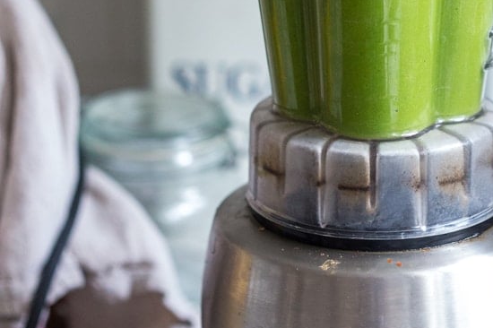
From this vantage point, how far off is the glass jar lid at (x=154, y=133) in centimeters?
115.3 cm.
What would a ruler say the glass jar lid at (x=154, y=133) is, lengthwise in centimeters?
9.4 cm.
How far is the glass jar at (x=167, y=163) from the blender at (x=385, y=82) in centimeters?
32.9 cm.
Can you tell how far the blender is from the camera in centimeters?
85.9 cm.
